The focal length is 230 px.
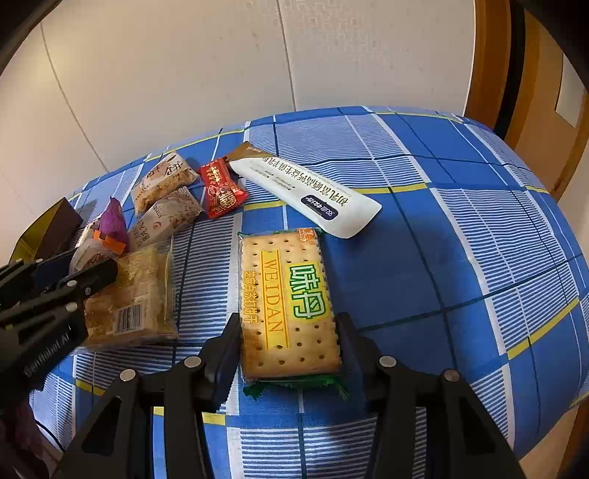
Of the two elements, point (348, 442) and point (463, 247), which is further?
point (463, 247)

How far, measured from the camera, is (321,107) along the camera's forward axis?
332mm

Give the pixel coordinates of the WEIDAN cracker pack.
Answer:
(288, 306)

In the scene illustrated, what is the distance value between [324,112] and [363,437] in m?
0.347

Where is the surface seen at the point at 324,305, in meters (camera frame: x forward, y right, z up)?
(0.110, 0.015, -0.033)

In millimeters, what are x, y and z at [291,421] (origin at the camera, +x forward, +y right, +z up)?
(90, -1, -94)

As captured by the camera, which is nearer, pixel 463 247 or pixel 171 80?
pixel 463 247

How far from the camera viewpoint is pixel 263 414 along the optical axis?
0.094 metres

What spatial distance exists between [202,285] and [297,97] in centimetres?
31.7

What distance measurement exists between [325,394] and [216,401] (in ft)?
0.208

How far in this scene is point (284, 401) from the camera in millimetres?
97

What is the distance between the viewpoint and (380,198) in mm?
175

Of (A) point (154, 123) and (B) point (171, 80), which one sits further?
(A) point (154, 123)

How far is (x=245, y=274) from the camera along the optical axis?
123 mm

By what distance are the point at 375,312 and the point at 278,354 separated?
62mm

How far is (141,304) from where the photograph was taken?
117 millimetres

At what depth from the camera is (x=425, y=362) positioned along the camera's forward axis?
9.8 centimetres

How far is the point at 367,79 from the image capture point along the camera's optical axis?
0.291 metres
